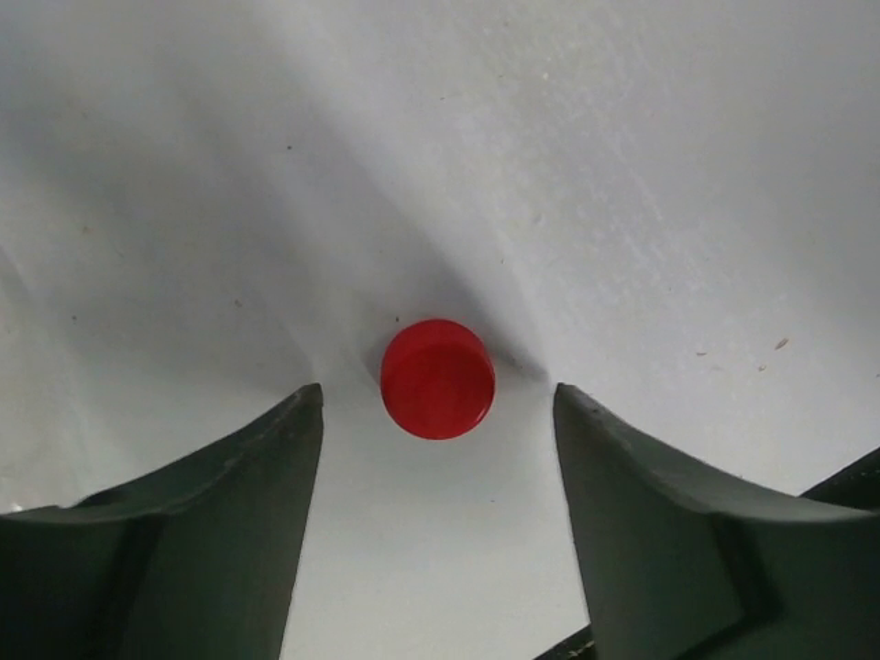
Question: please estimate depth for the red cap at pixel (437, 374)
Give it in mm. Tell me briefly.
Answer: From the viewpoint of this photo, the red cap at pixel (437, 374) is 143 mm away.

